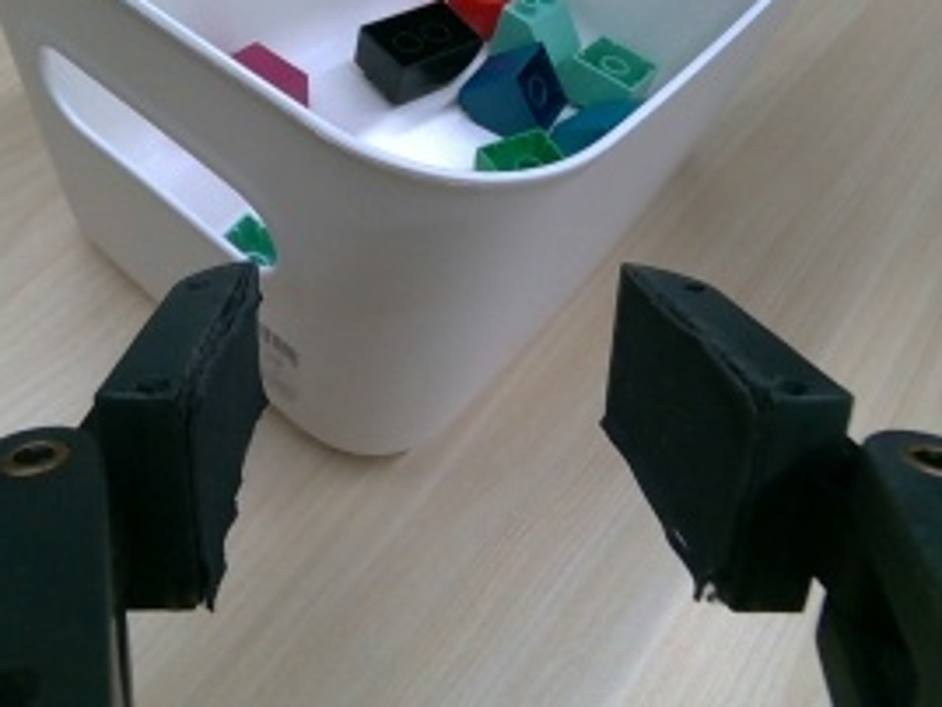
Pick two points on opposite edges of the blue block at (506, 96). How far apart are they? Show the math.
Physical span ≈ 4.3 cm
Endpoints: (466, 110), (559, 79)
Span in pixels = √((559 − 466)² + (110 − 79)²) = 98 px
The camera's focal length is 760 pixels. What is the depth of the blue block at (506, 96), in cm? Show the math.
Depth = focal length × physical span ÷ span in pixels = 760 × 4.3 ÷ 98 = 33.3 cm
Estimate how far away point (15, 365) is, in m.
0.255
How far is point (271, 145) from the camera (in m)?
0.142
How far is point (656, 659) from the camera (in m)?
0.226
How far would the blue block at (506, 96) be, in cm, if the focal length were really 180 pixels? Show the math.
Depth = focal length × physical span ÷ span in pixels = 180 × 4.3 ÷ 98 = 7.9 cm
